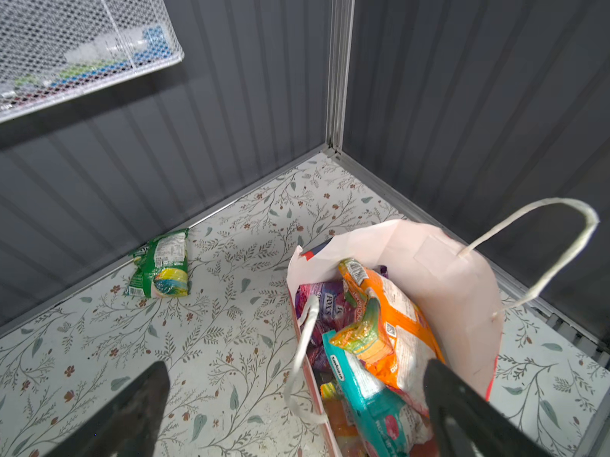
(1) What lateral offset do the fingertips have to make up to be aligned with the teal packet located at (x=368, y=400) in millimeters?
Solution: 67 millimeters to the right
(2) Tell me how far the end effector's fingertips are from the purple packet located at (x=325, y=304). Answer in millimeters.
Solution: 203 millimeters
(3) For alignment with the orange packet located at (x=396, y=327), what lateral step should the arm take in millimeters?
Solution: 96 millimeters to the right
